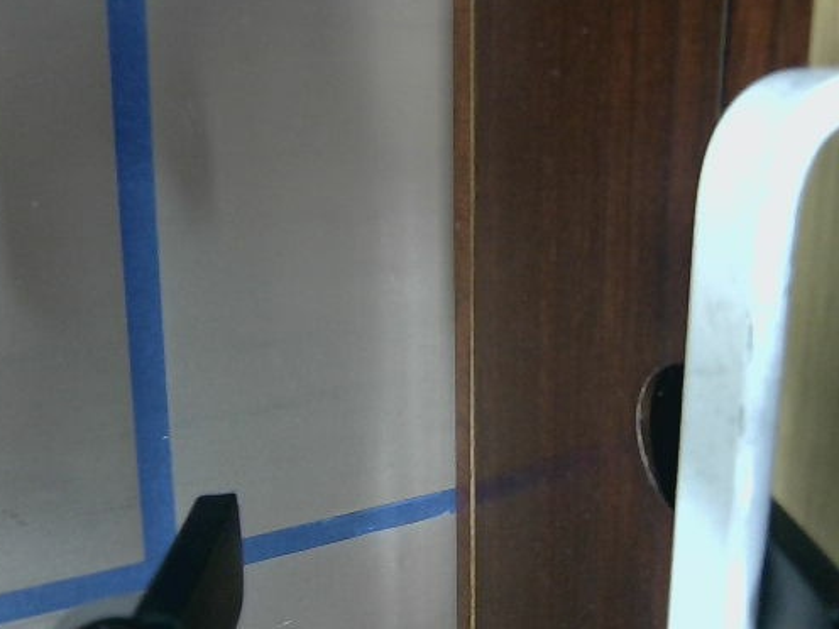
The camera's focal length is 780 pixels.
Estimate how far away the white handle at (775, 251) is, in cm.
12.3
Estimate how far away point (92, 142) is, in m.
0.22
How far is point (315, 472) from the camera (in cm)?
26.8
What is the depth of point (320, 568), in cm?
27.6
